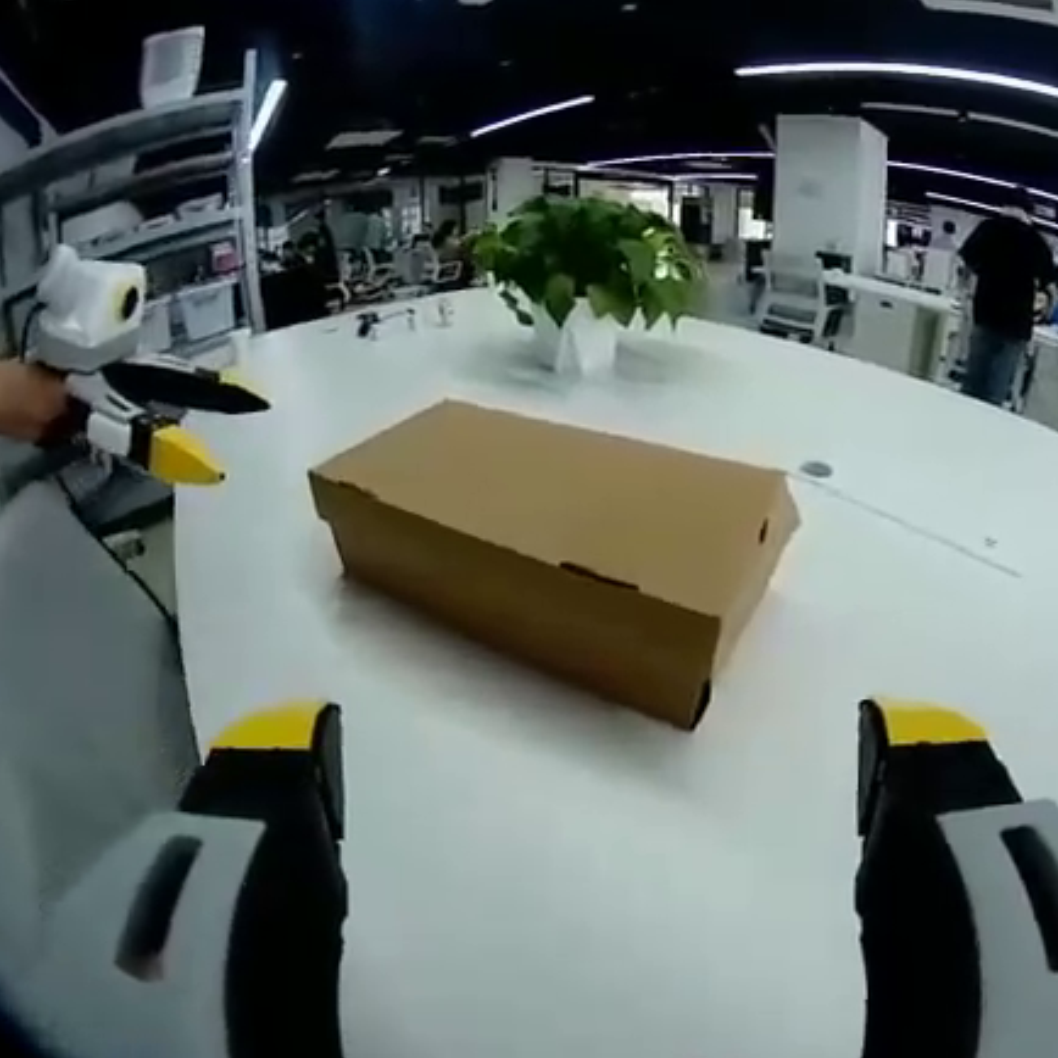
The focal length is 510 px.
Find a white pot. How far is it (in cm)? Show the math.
Pixel: (576, 347)
Opposite edges: (535, 337), (615, 337)
Size in the image = 615 - 535 = 80 px
True size ≈ 13.5 cm
Depth = focal length * true size / size in the image = 510 * 13.5 / 80 = 86.1 cm
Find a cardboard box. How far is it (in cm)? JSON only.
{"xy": [608, 559], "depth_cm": 24.6}
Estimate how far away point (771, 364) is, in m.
0.898
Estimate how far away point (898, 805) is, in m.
0.061
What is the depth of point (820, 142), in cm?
430.6
